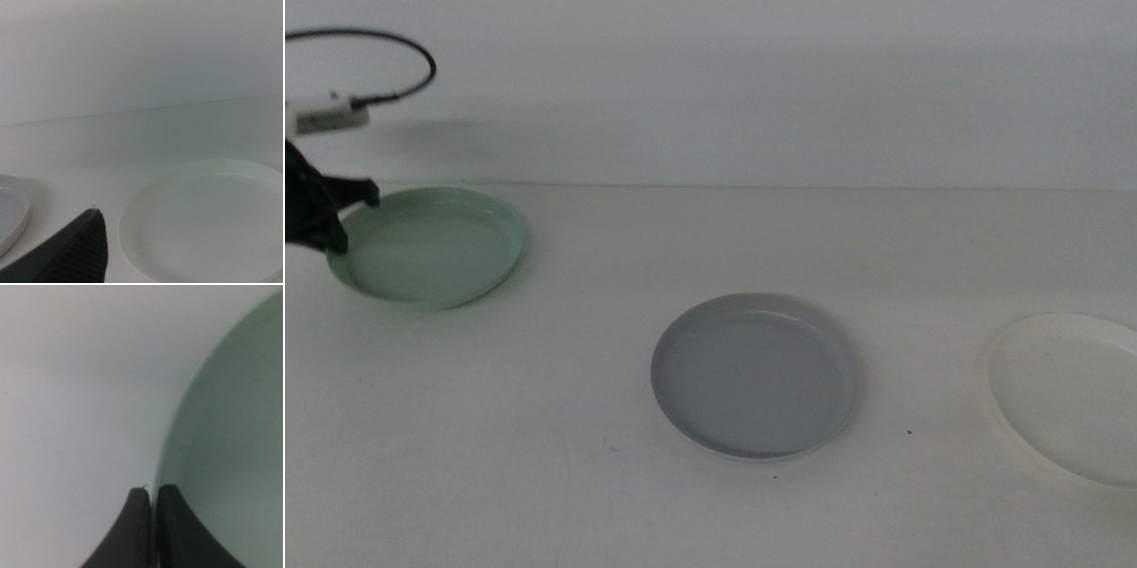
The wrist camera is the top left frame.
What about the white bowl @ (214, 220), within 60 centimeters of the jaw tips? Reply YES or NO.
YES
